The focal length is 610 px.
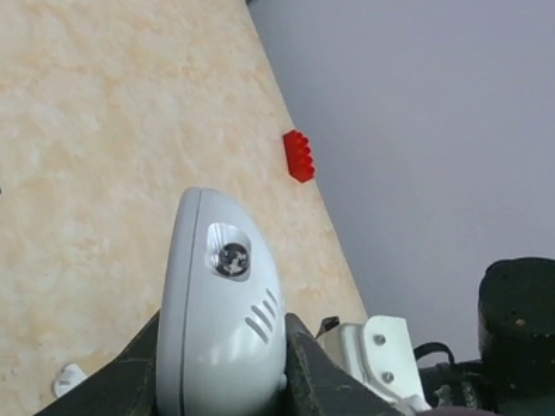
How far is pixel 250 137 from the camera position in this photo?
75.1 cm

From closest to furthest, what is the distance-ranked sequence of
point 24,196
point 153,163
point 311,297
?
point 24,196
point 153,163
point 311,297

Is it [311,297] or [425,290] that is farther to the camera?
[425,290]

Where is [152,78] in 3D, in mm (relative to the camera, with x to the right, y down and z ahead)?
(-127, -130, 612)

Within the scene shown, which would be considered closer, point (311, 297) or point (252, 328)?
point (252, 328)

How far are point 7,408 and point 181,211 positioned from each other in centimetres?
28.6

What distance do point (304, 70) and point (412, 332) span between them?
42.0 cm

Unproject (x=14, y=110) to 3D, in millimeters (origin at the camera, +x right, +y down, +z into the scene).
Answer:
(-192, -71, 432)

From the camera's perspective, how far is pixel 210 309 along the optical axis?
0.312 feet

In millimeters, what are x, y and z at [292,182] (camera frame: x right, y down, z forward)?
(18, -33, 803)

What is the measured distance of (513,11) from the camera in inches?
31.95

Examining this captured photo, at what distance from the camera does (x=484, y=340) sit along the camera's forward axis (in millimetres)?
342

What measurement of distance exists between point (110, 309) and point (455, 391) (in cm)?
24.1

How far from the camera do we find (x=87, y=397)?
0.089 metres

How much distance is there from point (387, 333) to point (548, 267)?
99 millimetres

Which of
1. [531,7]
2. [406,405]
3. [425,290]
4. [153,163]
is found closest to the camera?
[406,405]

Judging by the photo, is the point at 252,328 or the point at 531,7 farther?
the point at 531,7

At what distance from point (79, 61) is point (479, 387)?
0.405m

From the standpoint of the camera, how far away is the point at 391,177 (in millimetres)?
887

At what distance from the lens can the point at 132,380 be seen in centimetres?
9.6

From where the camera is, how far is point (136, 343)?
117mm

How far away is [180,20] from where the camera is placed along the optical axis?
71.0 centimetres

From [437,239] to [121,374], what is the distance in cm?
79.9
